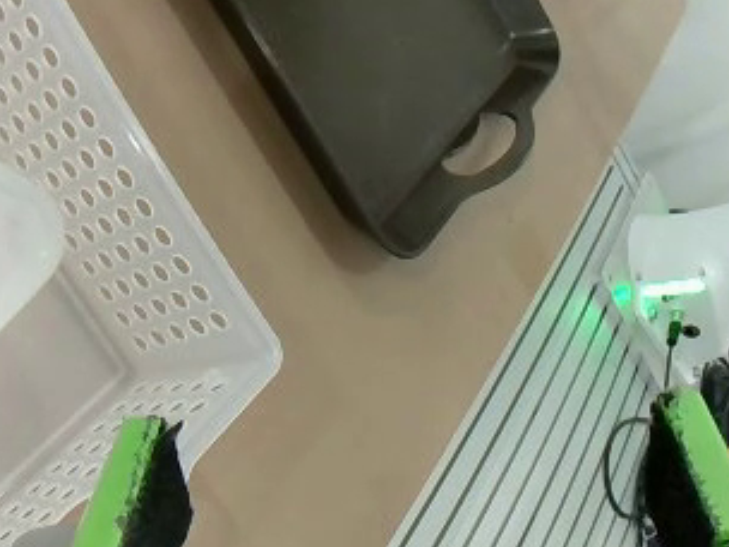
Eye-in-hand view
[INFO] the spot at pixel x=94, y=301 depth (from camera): 325 mm
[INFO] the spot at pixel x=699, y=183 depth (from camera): 1790 mm
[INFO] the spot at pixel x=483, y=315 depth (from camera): 529 mm
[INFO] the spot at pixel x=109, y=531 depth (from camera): 107 mm
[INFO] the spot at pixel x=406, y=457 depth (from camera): 453 mm
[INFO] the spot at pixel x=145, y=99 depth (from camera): 370 mm
